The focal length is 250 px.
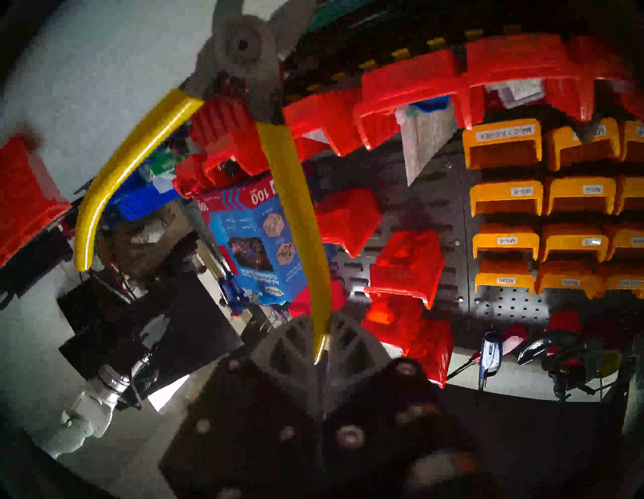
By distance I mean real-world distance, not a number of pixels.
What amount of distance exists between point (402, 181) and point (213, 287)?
1.244m

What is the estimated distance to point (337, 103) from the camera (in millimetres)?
282

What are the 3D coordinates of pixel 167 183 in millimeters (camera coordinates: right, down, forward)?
(-500, -218, 744)

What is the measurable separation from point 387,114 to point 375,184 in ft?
0.657

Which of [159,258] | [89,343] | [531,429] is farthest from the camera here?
[159,258]

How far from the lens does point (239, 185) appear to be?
39.9 centimetres

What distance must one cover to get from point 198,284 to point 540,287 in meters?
0.900

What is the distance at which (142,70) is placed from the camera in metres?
0.177

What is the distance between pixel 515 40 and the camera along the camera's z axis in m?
0.137

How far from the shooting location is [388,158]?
42.6cm

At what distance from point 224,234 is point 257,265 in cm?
9.7

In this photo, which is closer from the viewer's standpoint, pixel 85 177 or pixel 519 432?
pixel 85 177

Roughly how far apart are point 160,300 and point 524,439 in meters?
1.159

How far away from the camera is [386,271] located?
0.395 meters

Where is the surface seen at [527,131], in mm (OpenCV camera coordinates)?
(235, -135, 235)

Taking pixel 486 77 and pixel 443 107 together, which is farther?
pixel 443 107

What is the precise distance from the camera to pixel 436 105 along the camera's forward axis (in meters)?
0.214

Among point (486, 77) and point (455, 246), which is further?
point (455, 246)

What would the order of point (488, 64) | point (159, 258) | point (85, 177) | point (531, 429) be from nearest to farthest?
point (488, 64) < point (85, 177) < point (531, 429) < point (159, 258)

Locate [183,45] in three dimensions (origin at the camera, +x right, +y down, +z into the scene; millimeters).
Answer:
(-119, -177, 173)

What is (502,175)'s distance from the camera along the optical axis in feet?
1.128

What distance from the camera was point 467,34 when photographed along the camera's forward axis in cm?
30.7

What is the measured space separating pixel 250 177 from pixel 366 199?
21.8 cm
